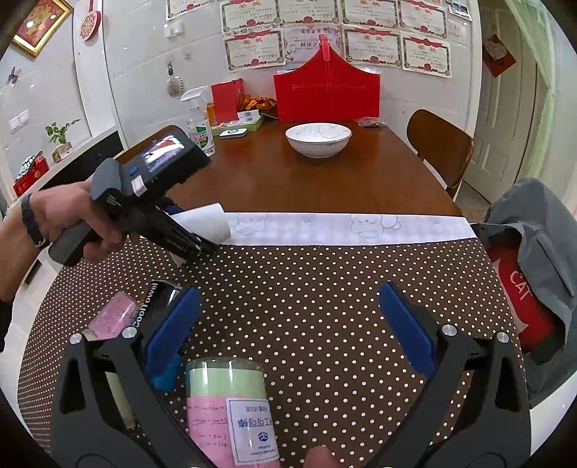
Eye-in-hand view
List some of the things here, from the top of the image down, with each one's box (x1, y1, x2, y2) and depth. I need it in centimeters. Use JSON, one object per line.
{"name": "red bag", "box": [274, 35, 380, 122], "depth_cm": 72.1}
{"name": "red box", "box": [211, 78, 245, 125], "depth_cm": 83.0}
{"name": "brown wooden chair", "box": [407, 109, 473, 198], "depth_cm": 57.6}
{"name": "green tissue box", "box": [211, 115, 264, 136], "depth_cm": 78.2}
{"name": "white bowl", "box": [285, 123, 352, 158], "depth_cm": 58.1}
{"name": "black cylindrical can", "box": [132, 280, 182, 328], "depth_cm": 18.7}

